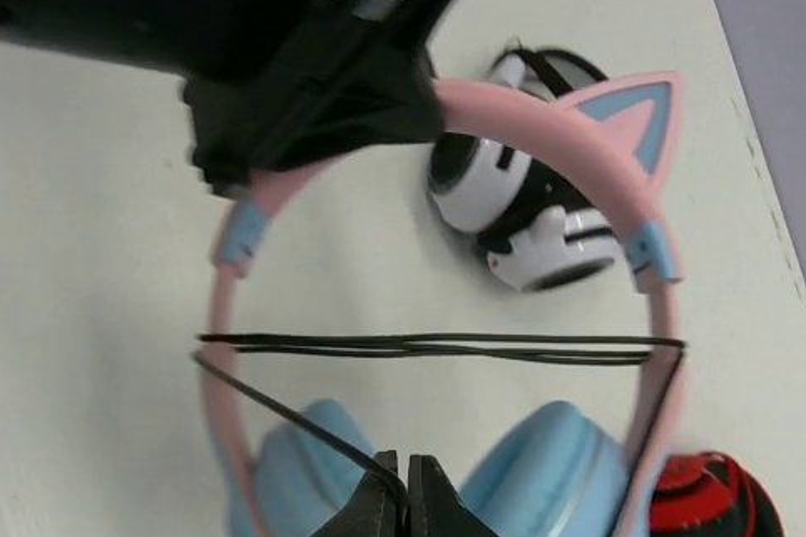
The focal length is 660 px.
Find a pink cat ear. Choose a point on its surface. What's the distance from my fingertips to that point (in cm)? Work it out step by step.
Where the fingertips would meet: pixel (397, 459), depth ≈ 14.9 cm
Pink cat ear: pixel (637, 107), depth ≈ 23.8 cm
Ahead = object depth - fingertip depth = 23.8 - 14.9 = 8.9 cm
Right of the fingertips ≈ 8.6 cm
Down from the fingertips ≈ -11.4 cm
Distance = sqrt(ahead^2 + right^2 + down^2) = sqrt(8.9^2 + 8.6^2 + (-11.4)^2) = 16.8 cm
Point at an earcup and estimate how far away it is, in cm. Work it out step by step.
Position in the image: (549, 485)
Edges: (501, 440), (608, 531)
Size in the image = sqrt((608 - 501)^2 + (531 - 440)^2) = 140 px
Actual size ≈ 4.8 cm
Depth = focal length * actual size / size in the image = 660 * 4.8 / 140 = 22.6 cm
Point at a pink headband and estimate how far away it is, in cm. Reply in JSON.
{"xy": [559, 134], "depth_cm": 23.8}
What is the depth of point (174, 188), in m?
0.407
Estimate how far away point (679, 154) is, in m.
0.586
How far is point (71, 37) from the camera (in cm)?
13.4
